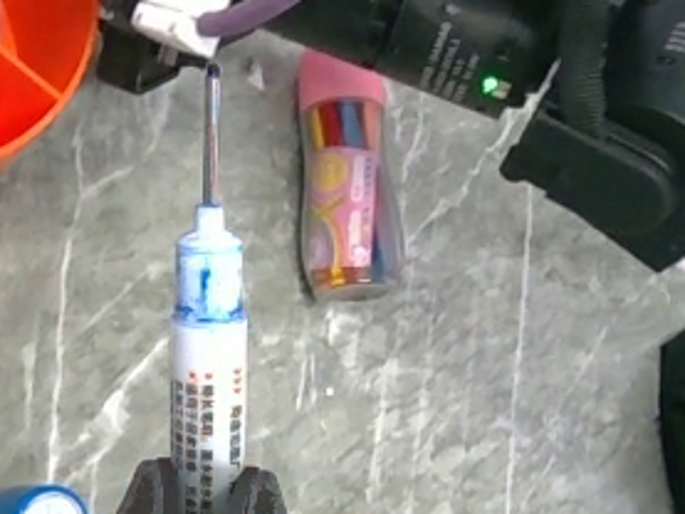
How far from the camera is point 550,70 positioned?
35.0 centimetres

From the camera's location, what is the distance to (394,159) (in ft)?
1.810

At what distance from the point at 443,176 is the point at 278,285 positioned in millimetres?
146

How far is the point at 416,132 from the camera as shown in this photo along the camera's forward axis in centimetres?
56.9

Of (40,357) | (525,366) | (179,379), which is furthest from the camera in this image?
(525,366)

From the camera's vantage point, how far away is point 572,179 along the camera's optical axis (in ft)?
1.108

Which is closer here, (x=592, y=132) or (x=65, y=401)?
(x=592, y=132)

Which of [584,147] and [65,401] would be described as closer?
[584,147]

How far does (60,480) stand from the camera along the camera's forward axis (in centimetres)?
37.8

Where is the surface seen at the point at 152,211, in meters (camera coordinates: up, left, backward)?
(0.020, 0.086, -0.437)

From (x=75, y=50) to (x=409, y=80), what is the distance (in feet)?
0.390

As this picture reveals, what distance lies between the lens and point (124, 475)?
0.398 m

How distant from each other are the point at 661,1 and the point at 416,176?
0.222 m

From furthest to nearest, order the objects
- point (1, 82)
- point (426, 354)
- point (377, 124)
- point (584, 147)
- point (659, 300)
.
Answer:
point (659, 300) > point (426, 354) > point (377, 124) > point (584, 147) > point (1, 82)

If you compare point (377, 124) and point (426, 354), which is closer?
point (377, 124)

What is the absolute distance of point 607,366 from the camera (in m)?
0.644

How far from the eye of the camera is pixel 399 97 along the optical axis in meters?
0.565

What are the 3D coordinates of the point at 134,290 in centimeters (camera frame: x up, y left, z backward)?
(-1.5, 9.2, -42.2)

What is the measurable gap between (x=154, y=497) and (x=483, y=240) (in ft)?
1.577

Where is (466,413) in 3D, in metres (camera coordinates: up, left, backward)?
(-0.089, -0.069, -0.546)

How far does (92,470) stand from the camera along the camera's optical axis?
1.277 ft

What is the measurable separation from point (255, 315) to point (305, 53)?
0.136 metres

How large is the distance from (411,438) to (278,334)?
0.101m
